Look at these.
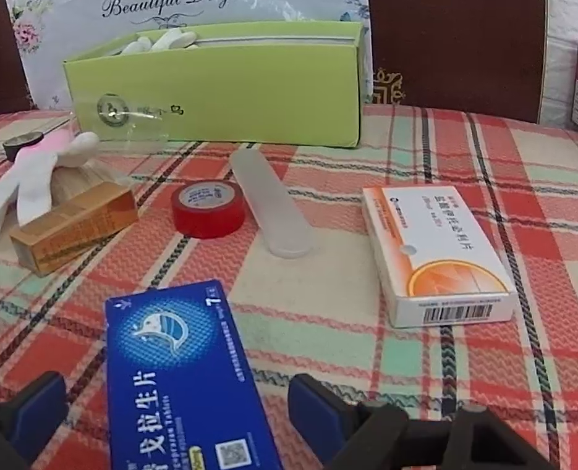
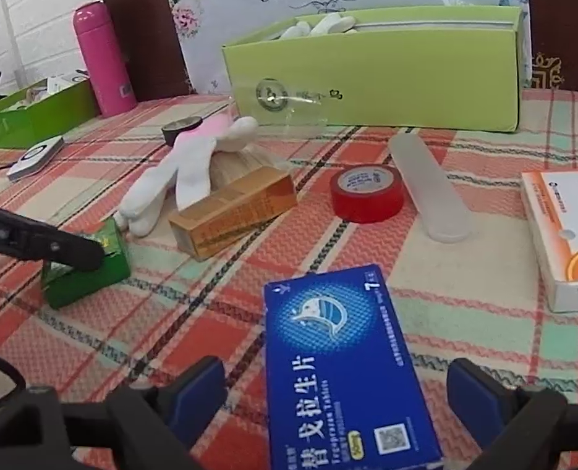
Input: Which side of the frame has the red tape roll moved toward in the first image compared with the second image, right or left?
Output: left
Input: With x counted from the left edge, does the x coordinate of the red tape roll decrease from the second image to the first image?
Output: yes
